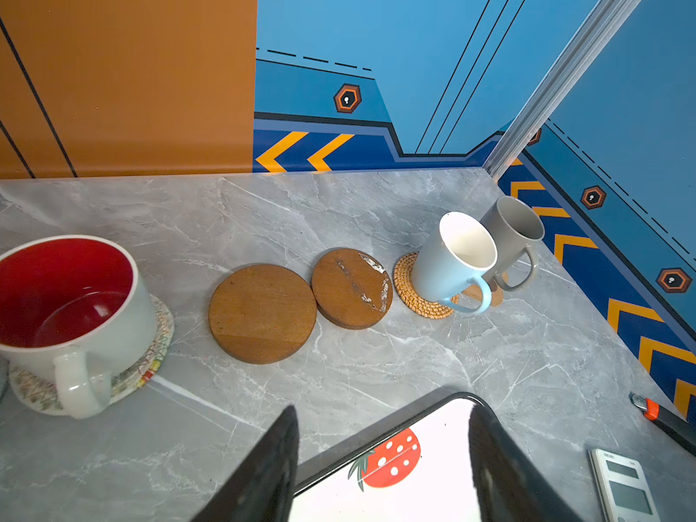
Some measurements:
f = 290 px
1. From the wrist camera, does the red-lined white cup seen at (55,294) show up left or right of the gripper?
Left.
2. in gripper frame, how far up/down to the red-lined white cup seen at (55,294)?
4.7 cm down.
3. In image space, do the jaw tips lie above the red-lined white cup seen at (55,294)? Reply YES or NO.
NO.
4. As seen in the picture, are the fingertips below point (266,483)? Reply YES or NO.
NO.
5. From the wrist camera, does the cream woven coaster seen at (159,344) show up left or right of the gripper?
Left.
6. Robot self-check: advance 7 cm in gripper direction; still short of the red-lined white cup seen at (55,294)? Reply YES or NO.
YES.
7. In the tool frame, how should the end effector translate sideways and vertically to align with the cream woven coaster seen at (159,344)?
20.8 cm left, 10.3 cm down.
